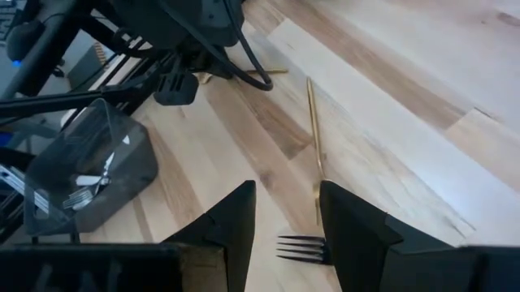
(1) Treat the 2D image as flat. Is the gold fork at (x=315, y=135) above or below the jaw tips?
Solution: above
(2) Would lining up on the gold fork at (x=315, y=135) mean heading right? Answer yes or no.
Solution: yes
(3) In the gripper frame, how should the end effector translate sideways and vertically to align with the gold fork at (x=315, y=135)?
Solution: right 0.049 m, then down 0.040 m
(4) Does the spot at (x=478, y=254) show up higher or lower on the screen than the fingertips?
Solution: lower
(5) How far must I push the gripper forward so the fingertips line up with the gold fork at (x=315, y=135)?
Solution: 0.202 m
